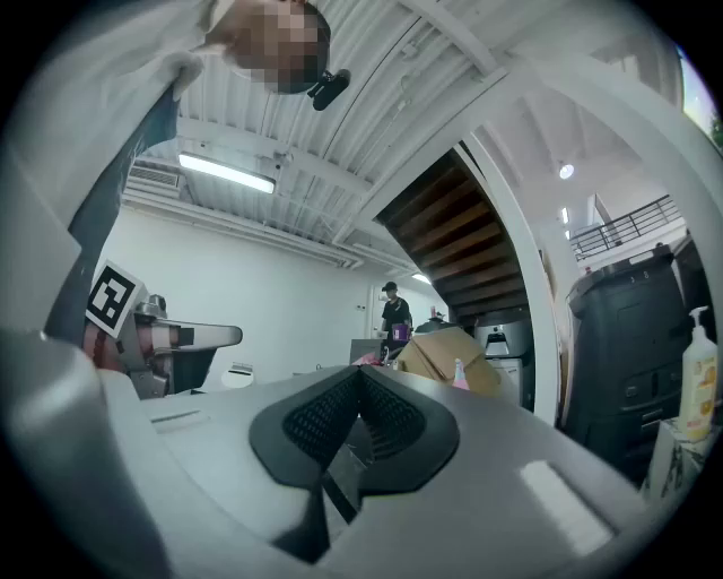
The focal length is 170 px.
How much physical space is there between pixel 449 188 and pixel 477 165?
0.57m

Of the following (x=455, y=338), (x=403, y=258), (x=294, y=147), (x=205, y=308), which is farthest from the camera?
(x=403, y=258)

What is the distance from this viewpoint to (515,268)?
160.4 centimetres

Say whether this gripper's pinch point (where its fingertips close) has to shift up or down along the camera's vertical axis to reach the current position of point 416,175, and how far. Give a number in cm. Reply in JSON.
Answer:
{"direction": "up", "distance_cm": 112.6}

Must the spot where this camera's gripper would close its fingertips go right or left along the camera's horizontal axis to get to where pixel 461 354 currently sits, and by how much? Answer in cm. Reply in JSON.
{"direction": "right", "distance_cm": 52.8}

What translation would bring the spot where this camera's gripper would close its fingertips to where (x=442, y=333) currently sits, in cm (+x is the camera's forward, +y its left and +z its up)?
(82.9, -47.8, -23.1)

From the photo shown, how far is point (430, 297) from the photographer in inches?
170.41

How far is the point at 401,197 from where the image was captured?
76.75 inches

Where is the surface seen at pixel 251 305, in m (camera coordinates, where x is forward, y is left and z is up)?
(2.285, 1.669, -0.312)

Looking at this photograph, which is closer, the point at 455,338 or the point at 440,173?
the point at 455,338

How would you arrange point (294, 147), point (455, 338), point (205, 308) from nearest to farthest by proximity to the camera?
point (455, 338) → point (294, 147) → point (205, 308)

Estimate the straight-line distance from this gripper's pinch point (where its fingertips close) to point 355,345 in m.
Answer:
1.60

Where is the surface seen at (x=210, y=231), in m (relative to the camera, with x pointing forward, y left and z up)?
(2.143, 2.450, 0.868)

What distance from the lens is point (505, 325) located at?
3.943ft

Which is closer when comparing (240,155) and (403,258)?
(240,155)

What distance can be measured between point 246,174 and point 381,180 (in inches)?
53.93

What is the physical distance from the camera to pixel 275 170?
1.66 metres

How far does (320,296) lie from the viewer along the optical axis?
9.510 feet

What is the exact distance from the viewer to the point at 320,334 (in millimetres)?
2729

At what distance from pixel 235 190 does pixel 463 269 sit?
10.857 feet

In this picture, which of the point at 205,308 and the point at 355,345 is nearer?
the point at 355,345

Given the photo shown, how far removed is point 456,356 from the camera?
2.495ft

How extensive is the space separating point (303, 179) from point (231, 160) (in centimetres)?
94.9

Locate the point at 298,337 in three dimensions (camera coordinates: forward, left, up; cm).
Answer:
(253.5, 100.7, -82.9)

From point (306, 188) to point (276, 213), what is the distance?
2.486 ft

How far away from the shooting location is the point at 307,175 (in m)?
1.78

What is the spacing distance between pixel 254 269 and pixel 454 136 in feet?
9.83
